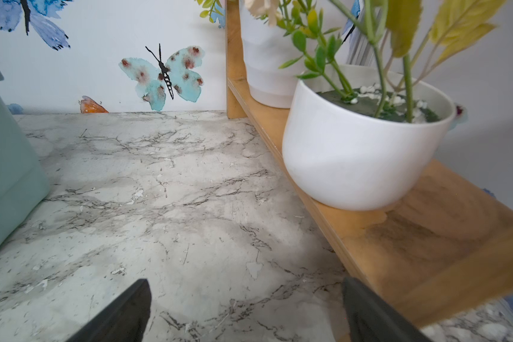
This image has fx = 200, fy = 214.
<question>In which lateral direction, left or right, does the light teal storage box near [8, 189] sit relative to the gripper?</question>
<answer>left</answer>
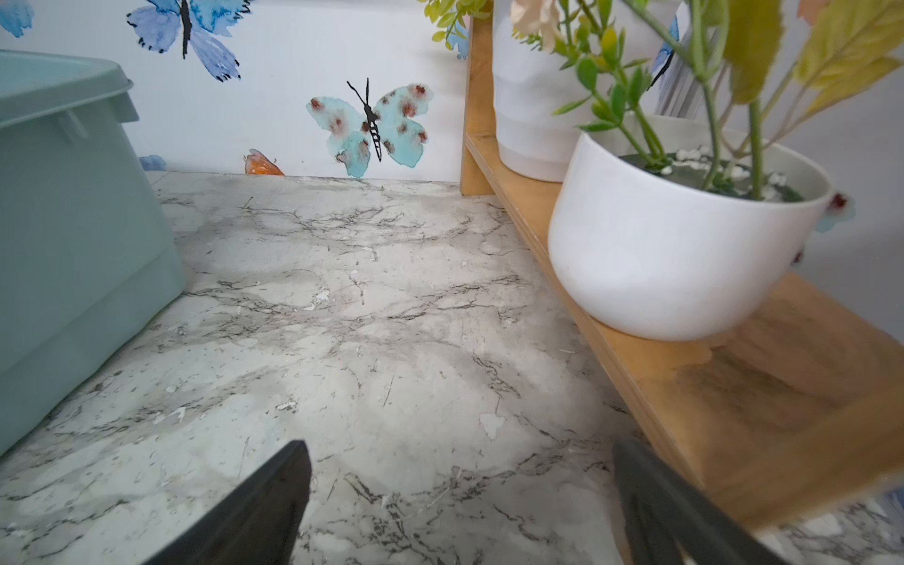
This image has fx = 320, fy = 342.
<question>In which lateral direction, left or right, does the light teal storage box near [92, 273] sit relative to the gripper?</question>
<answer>left</answer>
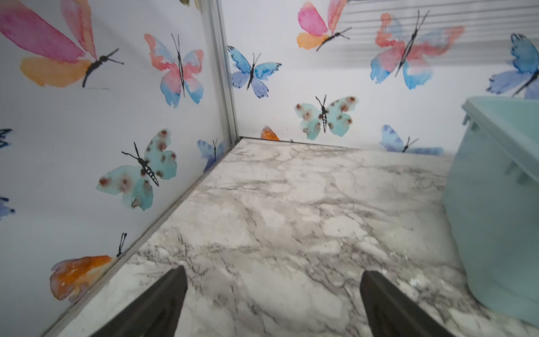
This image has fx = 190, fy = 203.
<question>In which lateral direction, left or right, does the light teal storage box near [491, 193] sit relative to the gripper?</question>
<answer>right</answer>
